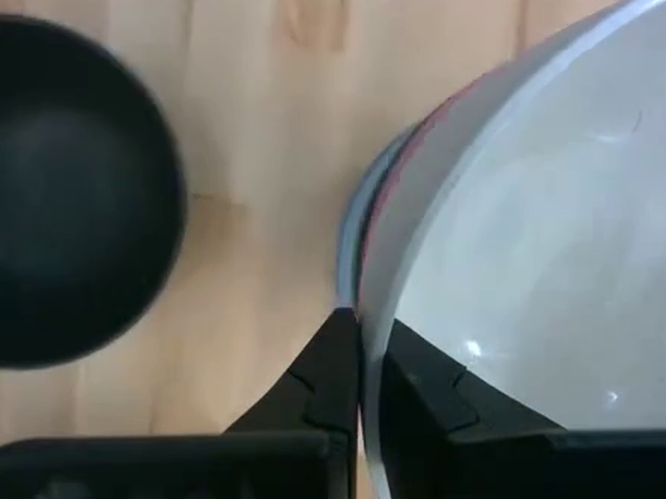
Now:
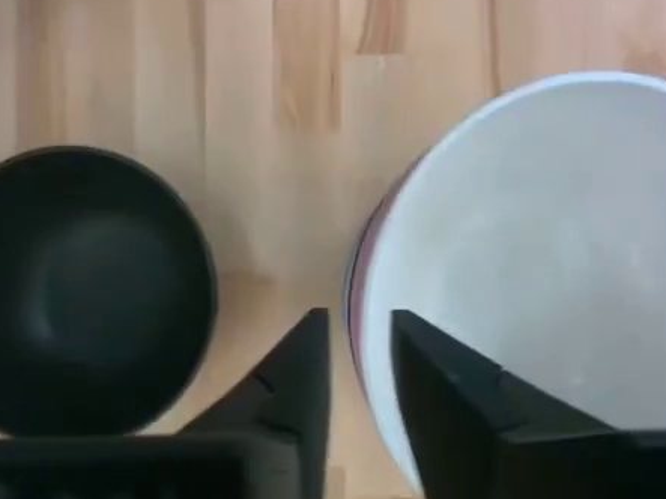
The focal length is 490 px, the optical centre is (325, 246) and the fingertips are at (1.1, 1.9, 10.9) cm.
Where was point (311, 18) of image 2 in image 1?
out of view
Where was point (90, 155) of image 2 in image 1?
[49, 33]
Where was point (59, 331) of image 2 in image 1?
[0, 238]
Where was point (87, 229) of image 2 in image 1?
[38, 123]
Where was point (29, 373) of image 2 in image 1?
out of view
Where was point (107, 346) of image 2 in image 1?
[56, 260]
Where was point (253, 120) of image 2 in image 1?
[247, 26]
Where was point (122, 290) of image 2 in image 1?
[77, 199]
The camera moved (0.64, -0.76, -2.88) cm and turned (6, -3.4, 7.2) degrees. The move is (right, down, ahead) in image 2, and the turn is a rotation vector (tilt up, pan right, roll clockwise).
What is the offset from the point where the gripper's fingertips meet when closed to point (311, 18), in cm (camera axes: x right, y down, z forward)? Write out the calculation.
Same point in image 1: out of view, so can't triangulate
Estimated depth ≈ 31.4 cm
Right of the camera = (x - centre x) × depth / focal length = (311 - 325) × 31.4 / 490 = -0.9 cm
Down from the camera = (y - centre y) × depth / focal length = (18 - 246) × 31.4 / 490 = -14.6 cm
Offset = (right, down, depth) - fingertips = (-0.9, -14.6, 31.4) - (1.1, 1.9, 10.9) = (-2.0, -16.5, 20.5) cm
Between the fingers? no
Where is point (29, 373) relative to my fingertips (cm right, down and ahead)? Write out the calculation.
Same point in image 1: out of view, so can't triangulate
Estimated depth ≈ 26.8 cm
Right of the camera ≈ -16.4 cm
Down from the camera ≈ 7.0 cm
Offset = (right, down, depth) - fingertips = (-16.4, 7.0, 26.8) - (1.1, 1.9, 10.9) = (-17.5, 5.1, 15.9) cm
Between the fingers? no
